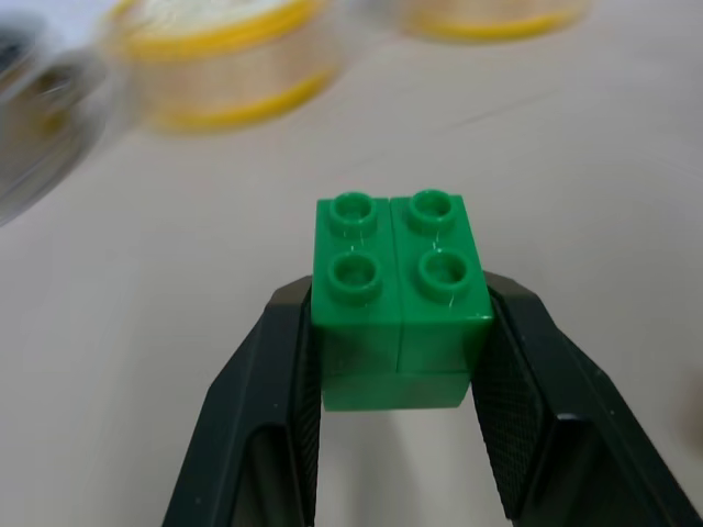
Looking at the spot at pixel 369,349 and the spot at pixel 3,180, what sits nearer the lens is the spot at pixel 369,349.
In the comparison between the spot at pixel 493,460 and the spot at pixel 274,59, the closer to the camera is the spot at pixel 493,460.
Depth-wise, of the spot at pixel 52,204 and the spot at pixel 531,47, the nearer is the spot at pixel 52,204.
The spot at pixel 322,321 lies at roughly 2.9 inches from the camera.
